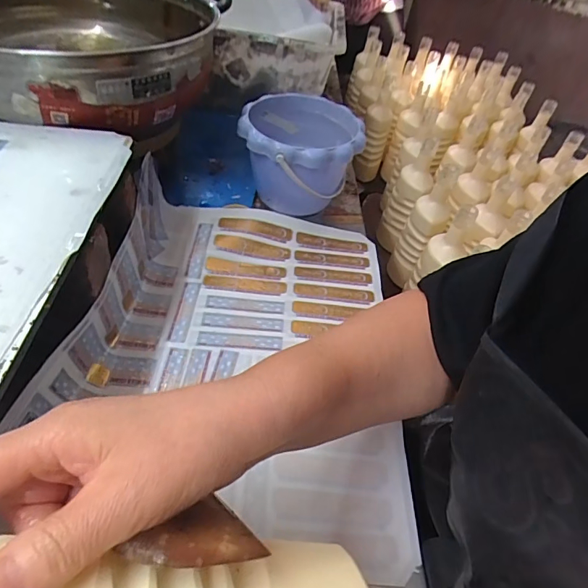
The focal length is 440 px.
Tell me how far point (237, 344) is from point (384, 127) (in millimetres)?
892

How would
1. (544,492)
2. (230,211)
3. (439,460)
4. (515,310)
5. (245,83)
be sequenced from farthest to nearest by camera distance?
(245,83), (230,211), (439,460), (515,310), (544,492)

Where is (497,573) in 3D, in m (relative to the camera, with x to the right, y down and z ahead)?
(0.106, 0.145, 0.228)

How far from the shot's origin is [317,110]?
58.3cm

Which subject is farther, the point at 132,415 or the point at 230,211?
the point at 230,211

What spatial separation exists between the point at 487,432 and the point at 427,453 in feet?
0.51

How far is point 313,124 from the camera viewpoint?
588 mm

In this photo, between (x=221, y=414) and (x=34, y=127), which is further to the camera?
(x=34, y=127)

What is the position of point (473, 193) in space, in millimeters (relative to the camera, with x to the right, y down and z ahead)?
(372, -208, 912)

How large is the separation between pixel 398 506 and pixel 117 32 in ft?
2.24

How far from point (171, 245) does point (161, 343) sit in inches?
5.33

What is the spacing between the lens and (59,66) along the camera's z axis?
38.3 cm

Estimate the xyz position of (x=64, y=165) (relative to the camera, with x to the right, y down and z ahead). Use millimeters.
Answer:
(-200, -112, 384)

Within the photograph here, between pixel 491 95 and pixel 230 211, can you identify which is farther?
pixel 491 95

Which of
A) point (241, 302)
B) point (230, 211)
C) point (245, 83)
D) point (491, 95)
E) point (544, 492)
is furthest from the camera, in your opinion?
point (491, 95)

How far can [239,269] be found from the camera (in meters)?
0.51

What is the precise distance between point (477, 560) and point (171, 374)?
280 millimetres

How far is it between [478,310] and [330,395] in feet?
0.39

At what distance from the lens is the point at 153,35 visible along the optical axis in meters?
0.60

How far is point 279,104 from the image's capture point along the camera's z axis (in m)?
0.57

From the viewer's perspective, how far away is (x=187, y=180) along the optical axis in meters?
0.62

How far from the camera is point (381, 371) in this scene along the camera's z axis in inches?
10.89

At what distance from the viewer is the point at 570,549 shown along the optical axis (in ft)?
0.65
